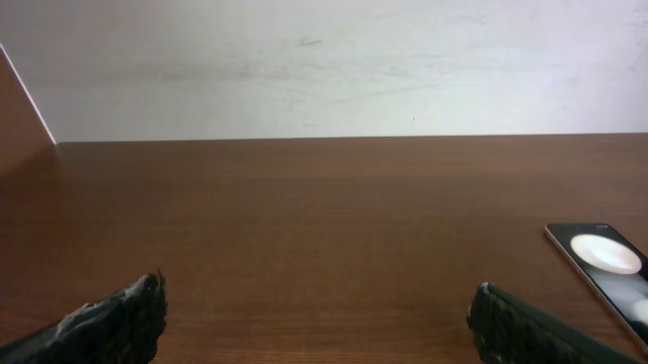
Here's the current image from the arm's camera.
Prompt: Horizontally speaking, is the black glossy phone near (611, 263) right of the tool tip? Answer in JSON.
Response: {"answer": true}

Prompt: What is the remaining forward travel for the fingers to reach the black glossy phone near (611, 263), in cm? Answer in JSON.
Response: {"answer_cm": 18.3}

